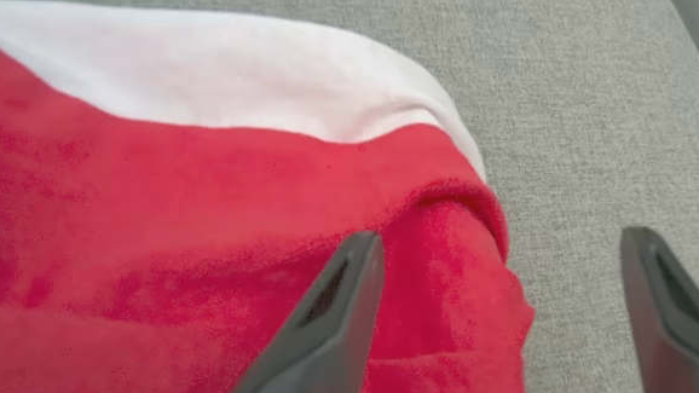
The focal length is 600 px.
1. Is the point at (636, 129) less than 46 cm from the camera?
Yep.
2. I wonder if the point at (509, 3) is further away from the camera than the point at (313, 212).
Yep.
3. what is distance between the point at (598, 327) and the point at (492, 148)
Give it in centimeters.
About 7.0 cm.
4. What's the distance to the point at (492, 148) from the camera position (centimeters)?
About 20.2 cm.
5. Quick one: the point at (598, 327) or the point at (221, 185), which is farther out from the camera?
The point at (598, 327).
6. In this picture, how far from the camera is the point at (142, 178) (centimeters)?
About 13.4 cm.
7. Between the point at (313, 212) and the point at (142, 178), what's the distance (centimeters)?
About 3.5 cm.
